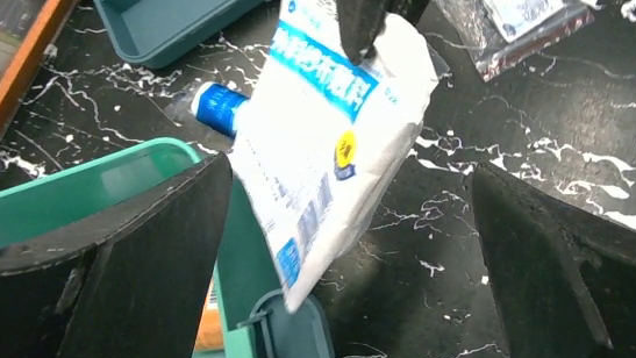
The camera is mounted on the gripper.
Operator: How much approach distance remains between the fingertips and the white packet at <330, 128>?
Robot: 14 millimeters.
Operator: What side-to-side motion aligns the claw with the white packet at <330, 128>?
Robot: 6 millimeters to the left.
